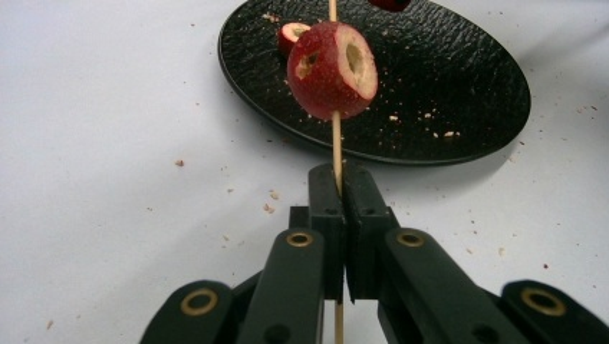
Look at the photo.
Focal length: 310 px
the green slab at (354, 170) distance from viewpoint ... No green slab in this image
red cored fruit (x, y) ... (331, 69)
